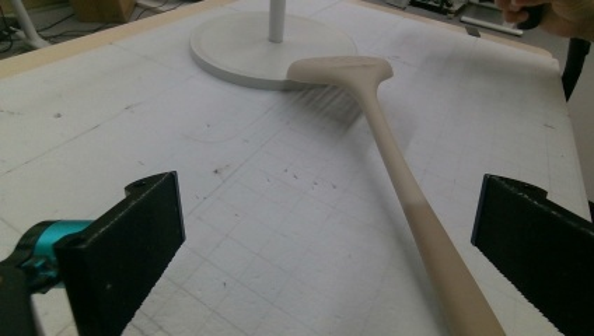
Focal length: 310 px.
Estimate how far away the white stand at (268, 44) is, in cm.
39.2
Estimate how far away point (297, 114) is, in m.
0.29
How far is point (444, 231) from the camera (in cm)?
19.8
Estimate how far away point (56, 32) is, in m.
1.77
